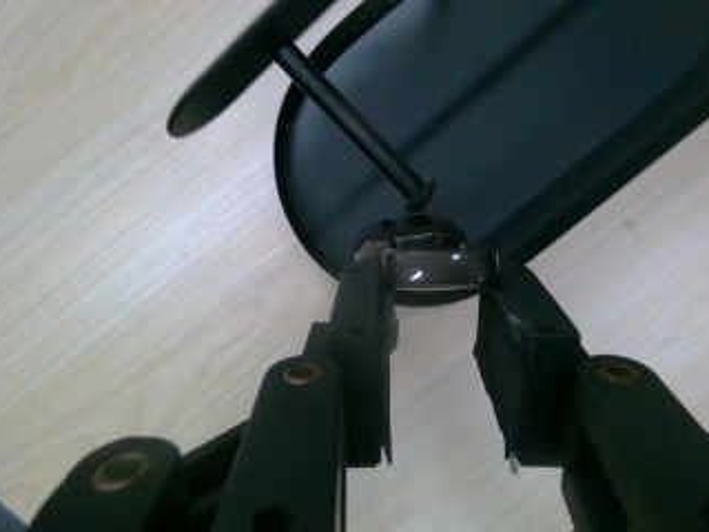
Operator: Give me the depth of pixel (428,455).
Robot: 303 millimetres
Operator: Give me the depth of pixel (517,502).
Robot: 309 millimetres
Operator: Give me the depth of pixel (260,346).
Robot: 289 millimetres
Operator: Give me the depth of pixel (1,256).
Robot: 280 millimetres
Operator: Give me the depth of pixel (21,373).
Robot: 294 millimetres
